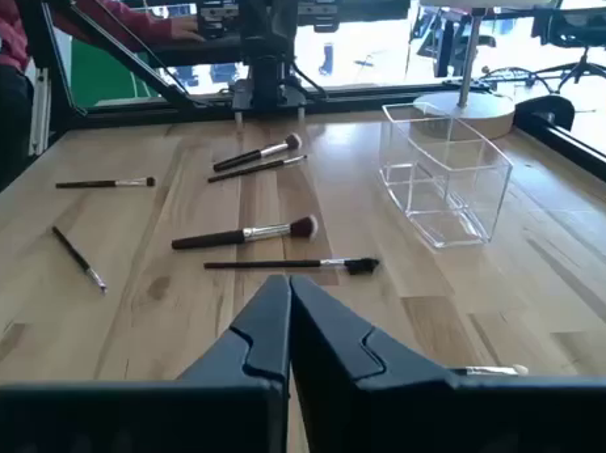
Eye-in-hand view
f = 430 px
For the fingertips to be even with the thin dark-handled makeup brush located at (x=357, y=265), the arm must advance 233 millimetres.
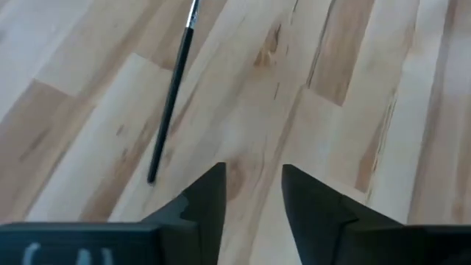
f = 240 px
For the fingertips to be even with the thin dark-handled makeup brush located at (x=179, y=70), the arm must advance 94 millimetres.
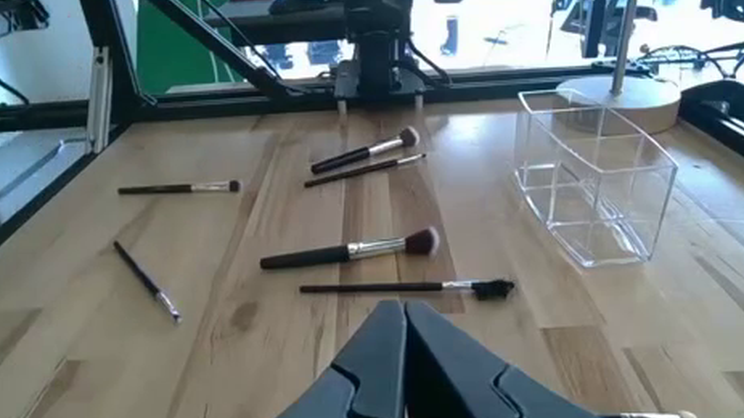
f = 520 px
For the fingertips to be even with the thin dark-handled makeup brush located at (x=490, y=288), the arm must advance 233 millimetres.
